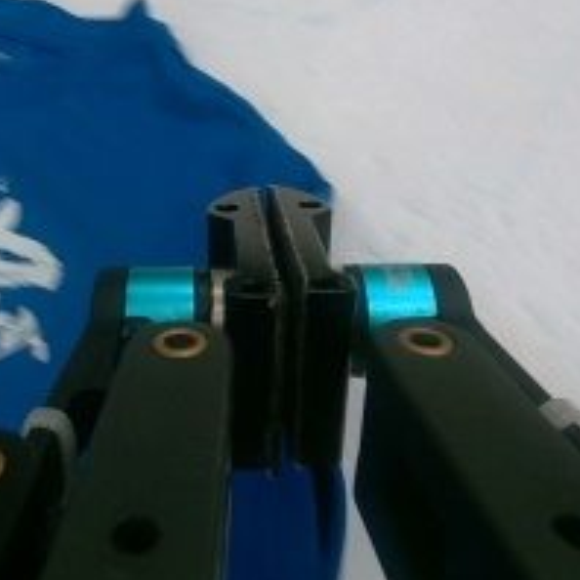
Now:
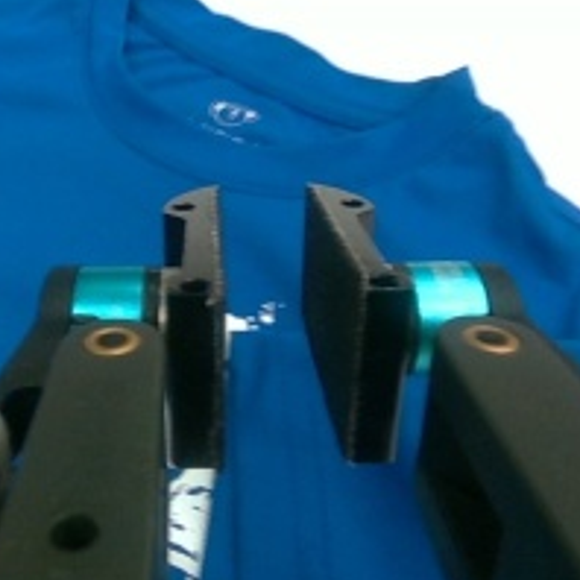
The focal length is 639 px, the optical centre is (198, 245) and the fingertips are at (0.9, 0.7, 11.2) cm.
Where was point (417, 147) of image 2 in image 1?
[104, 57]
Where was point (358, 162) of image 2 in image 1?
[68, 75]
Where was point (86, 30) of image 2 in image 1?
out of view
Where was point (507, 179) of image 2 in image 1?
[159, 65]
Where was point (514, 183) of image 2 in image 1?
[163, 66]
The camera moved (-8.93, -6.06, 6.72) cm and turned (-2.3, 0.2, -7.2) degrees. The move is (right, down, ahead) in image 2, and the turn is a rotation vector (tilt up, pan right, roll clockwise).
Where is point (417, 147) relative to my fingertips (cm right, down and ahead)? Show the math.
Match in image 1: (104, 57)
Lens distortion: small
Without the rotation = (104, 57) rotated by (2.3, -0.2, 7.2) degrees = (127, 18)
Disparity in x = 127 - 417 = -290 px
Pixels from centre = 127 - 198 = -71 px
Depth = (focal length * move right - pixels from centre * move ahead) / disparity = (639 * (-8.93) - (-71) * 6.72) / (-290) = (-5706.27 - (-477.12)) / (-290) = -5229.15 / (-290) = 18.0 cm
Right of the camera = (x - centre x) * depth / focal length = (417 - 198) * 18.0 / 639 = 6.2 cm
Down from the camera = (y - centre y) * depth / focal length = (147 - 245) * 18.0 / 639 = -2.8 cm
Offset = (right, down, depth) - fingertips = (6.2, -2.8, 18.0) - (0.9, 0.7, 11.2) = (5.3, -3.5, 6.8) cm
Would the fingertips close on that exact spot? no
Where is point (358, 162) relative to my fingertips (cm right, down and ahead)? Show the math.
Match in image 1: (68, 75)
Lens distortion: small
Without the rotation = (68, 75) rotated by (2.3, -0.2, 7.2) degrees = (88, 32)
Disparity in x = 88 - 358 = -270 px
Pixels from centre = 88 - 198 = -110 px
Depth = (focal length * move right - pixels from centre * move ahead) / disparity = (639 * (-8.93) - (-110) * 6.72) / (-270) = (-5706.27 - (-739.2)) / (-270) = -4967.07 / (-270) = 18.4 cm
Right of the camera = (x - centre x) * depth / focal length = (358 - 198) * 18.4 / 639 = 4.6 cm
Down from the camera = (y - centre y) * depth / focal length = (162 - 245) * 18.4 / 639 = -2.4 cm
Offset = (right, down, depth) - fingertips = (4.6, -2.4, 18.4) - (0.9, 0.7, 11.2) = (3.7, -3.1, 7.2) cm
Would the fingertips close on that exact spot? no
